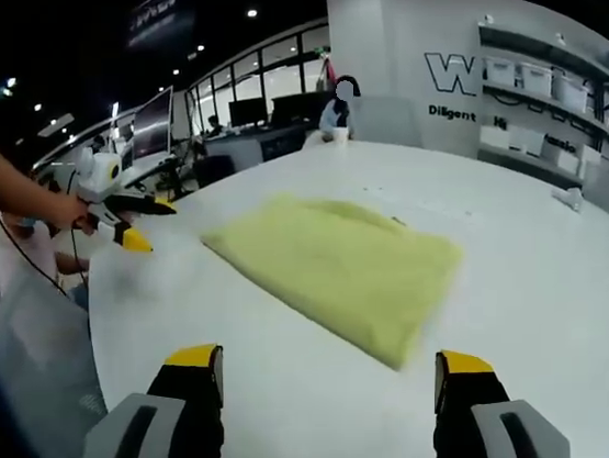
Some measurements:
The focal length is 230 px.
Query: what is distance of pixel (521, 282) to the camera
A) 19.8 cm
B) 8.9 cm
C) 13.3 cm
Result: A
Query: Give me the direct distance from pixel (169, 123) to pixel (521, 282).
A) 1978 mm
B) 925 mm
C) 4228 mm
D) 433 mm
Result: B
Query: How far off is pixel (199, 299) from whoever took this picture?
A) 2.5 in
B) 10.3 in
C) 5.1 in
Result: B
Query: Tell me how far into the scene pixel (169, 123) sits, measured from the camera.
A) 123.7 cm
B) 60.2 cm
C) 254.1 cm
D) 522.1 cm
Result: B
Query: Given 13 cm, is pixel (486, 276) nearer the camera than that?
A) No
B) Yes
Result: A
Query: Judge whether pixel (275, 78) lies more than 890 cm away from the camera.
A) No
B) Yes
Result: A
